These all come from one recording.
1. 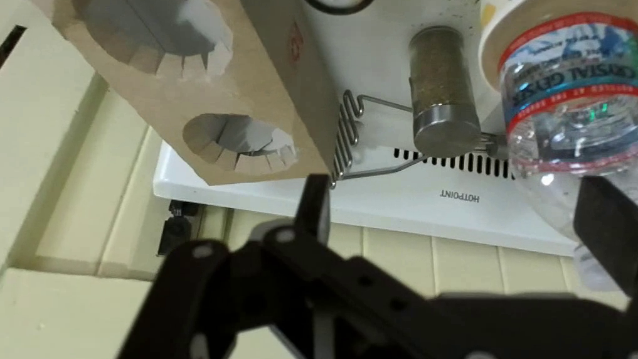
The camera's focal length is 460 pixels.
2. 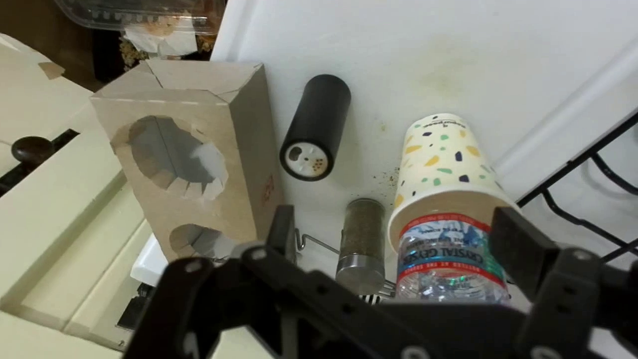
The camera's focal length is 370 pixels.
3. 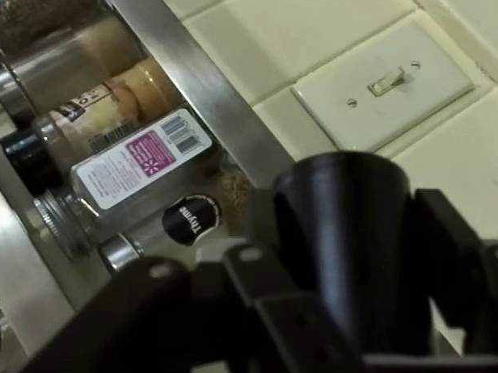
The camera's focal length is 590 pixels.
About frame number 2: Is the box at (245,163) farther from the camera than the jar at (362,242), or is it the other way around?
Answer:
jar
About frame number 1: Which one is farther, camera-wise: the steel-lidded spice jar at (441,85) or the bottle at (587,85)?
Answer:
steel-lidded spice jar
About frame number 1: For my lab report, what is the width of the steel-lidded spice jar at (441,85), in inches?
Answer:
1.6
